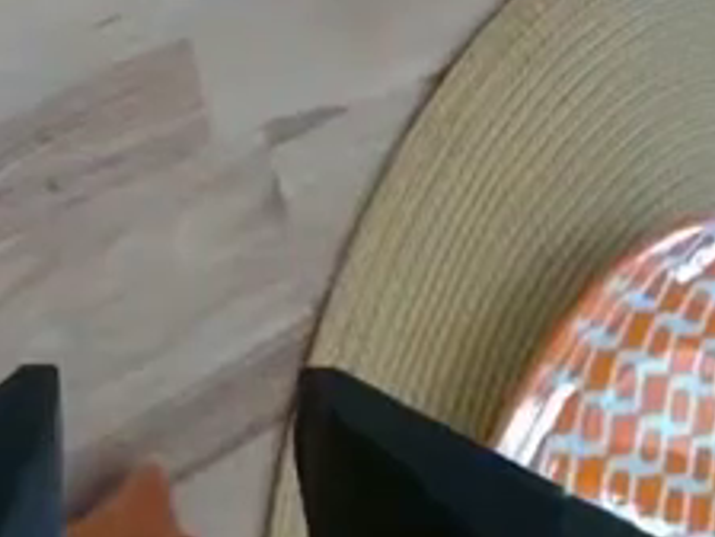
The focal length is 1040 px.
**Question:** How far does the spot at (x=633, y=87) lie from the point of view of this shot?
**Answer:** It's roughly 0.304 m from the lens.

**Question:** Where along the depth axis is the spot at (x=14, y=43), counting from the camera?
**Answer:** Looks like 0.174 m.

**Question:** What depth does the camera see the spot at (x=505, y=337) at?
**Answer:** The depth is 0.276 m.

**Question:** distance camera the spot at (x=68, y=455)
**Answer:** 0.190 m or so.

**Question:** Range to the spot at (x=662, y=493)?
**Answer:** 0.316 m or so.

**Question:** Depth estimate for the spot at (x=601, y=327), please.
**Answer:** Roughly 0.270 m from the viewpoint.

